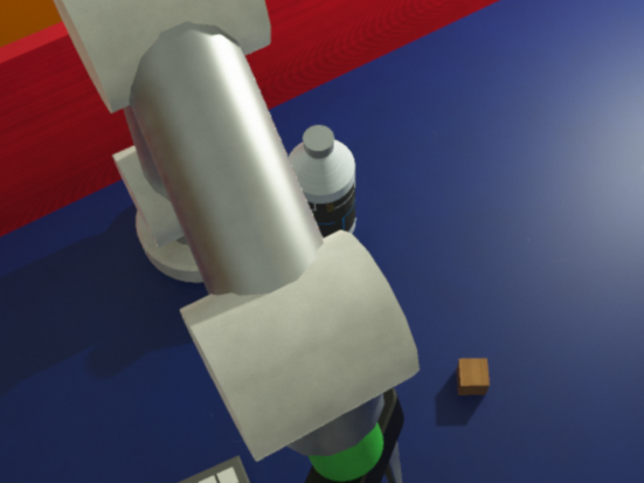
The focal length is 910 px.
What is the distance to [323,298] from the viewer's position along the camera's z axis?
0.52 meters

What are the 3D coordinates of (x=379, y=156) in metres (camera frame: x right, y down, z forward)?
(0.067, -0.099, 1.059)

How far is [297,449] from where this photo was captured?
58.8 cm

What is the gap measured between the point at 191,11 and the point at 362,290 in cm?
19.6

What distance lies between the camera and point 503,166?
104.6cm

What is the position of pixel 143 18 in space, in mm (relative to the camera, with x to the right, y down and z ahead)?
(-105, -131, 541)

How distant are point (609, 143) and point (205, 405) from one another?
0.55m

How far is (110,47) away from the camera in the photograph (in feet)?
1.77

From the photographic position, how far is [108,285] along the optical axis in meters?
0.99

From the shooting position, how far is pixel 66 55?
1.01 m

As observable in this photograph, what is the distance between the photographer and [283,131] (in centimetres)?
108.1

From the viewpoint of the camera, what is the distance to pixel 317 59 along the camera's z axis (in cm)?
124.1

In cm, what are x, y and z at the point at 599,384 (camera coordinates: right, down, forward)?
(28.3, 14.6, 91.7)

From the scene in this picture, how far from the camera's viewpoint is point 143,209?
2.858 feet
